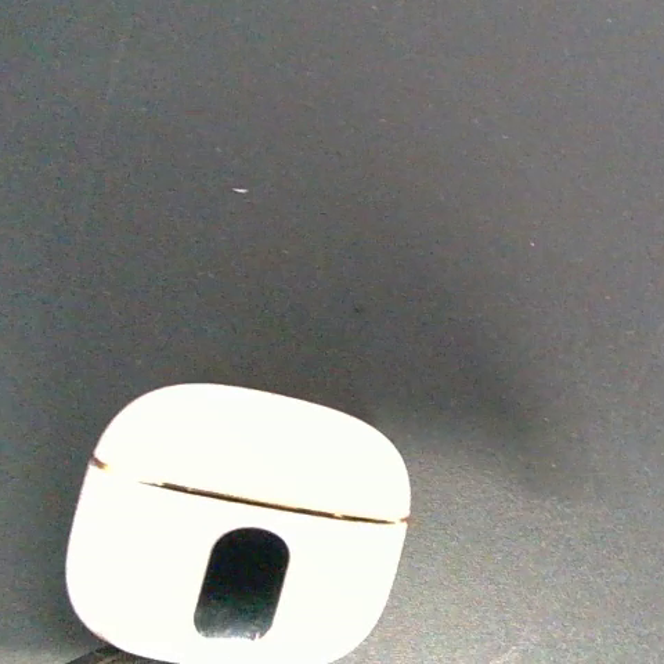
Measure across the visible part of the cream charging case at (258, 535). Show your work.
True size: about 5.2 cm
Edges: (79, 499), (397, 563)
Size in pixels = sqrt((397 - 79)^2 + (563 - 499)^2) = 324 px
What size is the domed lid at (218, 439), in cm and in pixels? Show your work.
True size: about 4.9 cm
Edges: (112, 419), (407, 475)
Size in pixels = sqrt((407 - 112)^2 + (475 - 419)^2) = 300 px
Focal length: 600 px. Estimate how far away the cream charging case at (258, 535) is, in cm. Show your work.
Distance from the camera = focal length * true size / size in pixels = 600 * 5.2 / 324 = 9.6 cm
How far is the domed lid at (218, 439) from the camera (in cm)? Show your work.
Distance from the camera = focal length * true size / size in pixels = 600 * 4.9 / 300 = 9.8 cm
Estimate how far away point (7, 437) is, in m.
0.100
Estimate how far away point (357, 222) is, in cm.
11.6
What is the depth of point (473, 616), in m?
0.125
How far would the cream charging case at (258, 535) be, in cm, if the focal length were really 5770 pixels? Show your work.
Distance from the camera = focal length * true size / size in pixels = 5770 * 5.2 / 324 = 92.6 cm
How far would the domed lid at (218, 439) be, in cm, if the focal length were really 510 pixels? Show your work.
Distance from the camera = focal length * true size / size in pixels = 510 * 4.9 / 300 = 8.3 cm
